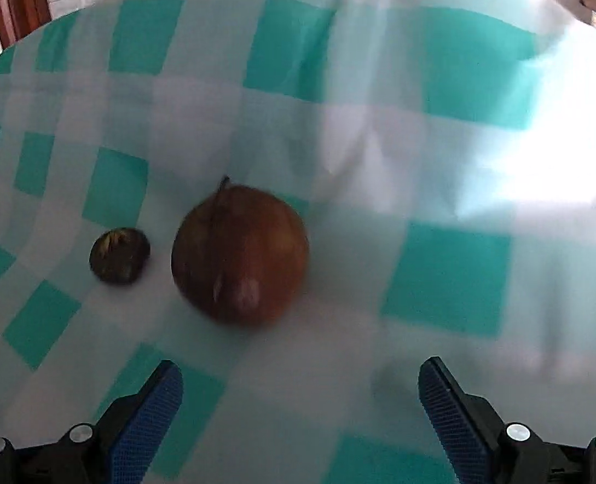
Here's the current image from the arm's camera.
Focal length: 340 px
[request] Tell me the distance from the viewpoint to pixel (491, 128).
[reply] Approximately 0.136 metres
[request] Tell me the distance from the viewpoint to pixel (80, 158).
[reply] Approximately 0.216 metres
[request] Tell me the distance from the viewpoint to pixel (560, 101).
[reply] Approximately 0.115 metres
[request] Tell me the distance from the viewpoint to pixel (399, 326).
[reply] Approximately 0.144 metres
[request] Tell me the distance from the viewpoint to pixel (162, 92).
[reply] Approximately 0.185 metres
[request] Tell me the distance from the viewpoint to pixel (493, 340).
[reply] Approximately 0.118 metres
